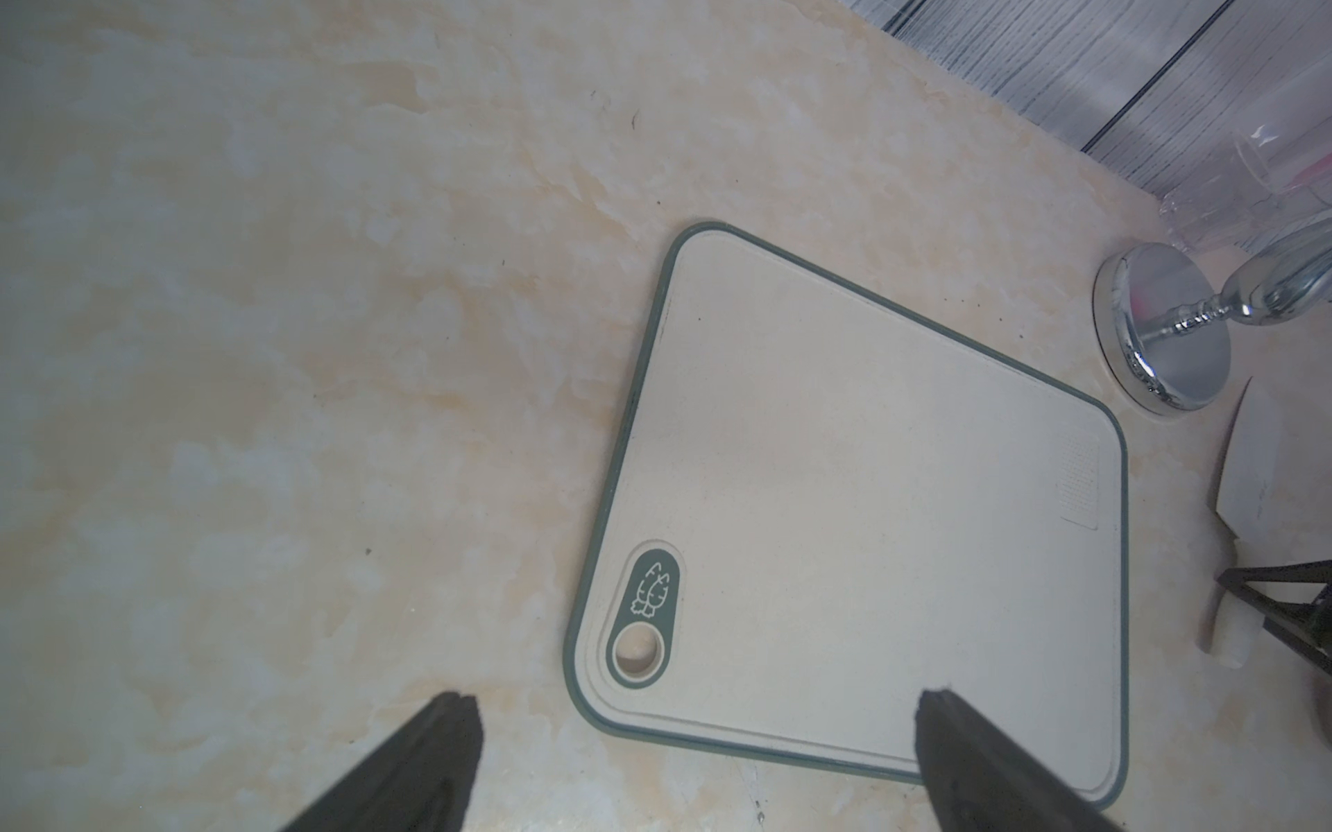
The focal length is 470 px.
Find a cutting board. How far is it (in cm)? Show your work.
Pixel: (862, 521)
Edges: (835, 768), (908, 311)
Size in the image = √((908 − 835)² + (768 − 311)²) = 463 px
True size ≈ 28.0 cm
Depth = focal length × true size / size in the image = 470 × 28.0 / 463 = 28.4 cm
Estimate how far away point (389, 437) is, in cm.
22.3
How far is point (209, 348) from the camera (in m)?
0.207
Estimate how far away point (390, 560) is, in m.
0.215
